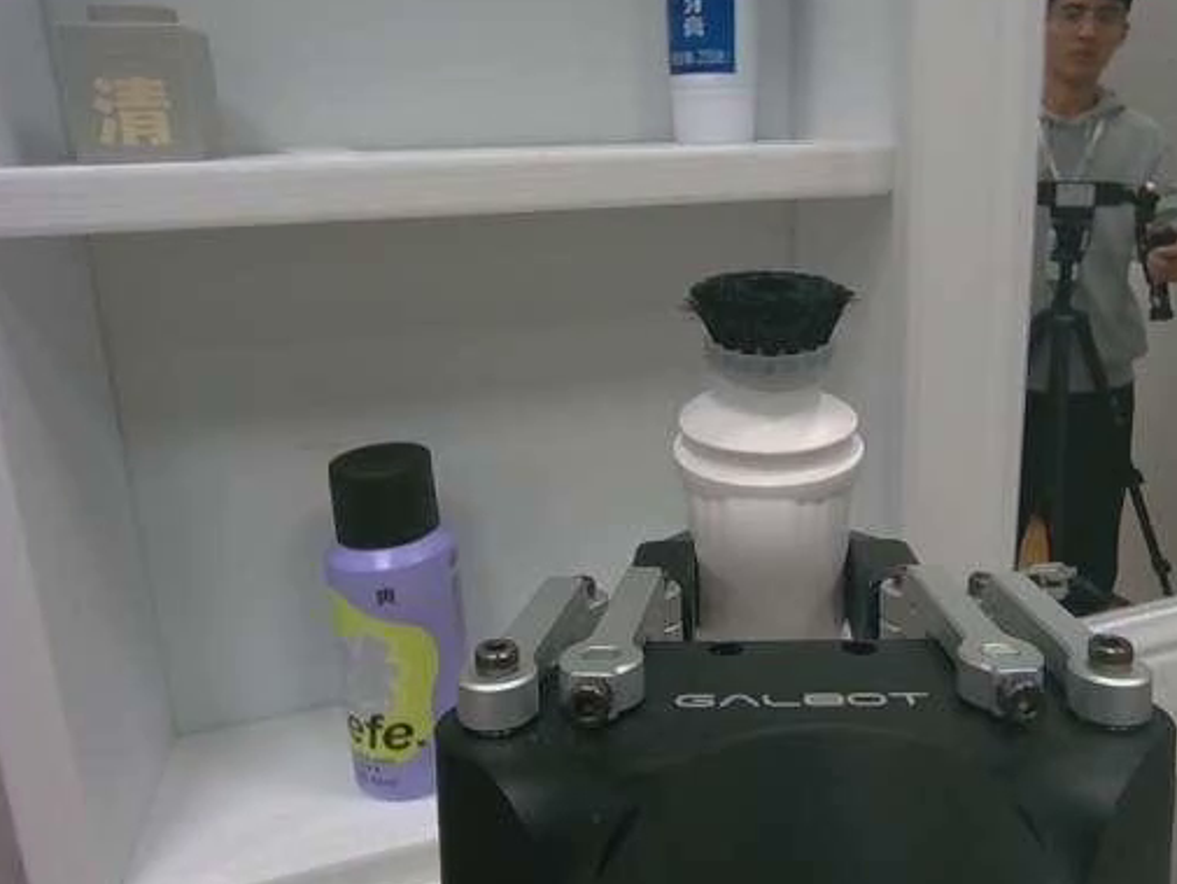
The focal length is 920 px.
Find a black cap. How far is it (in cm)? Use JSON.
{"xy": [385, 507], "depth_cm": 30.9}
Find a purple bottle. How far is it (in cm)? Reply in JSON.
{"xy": [390, 560], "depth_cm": 30.9}
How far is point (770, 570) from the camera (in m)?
0.20
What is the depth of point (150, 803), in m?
0.32
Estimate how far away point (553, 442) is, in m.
0.39
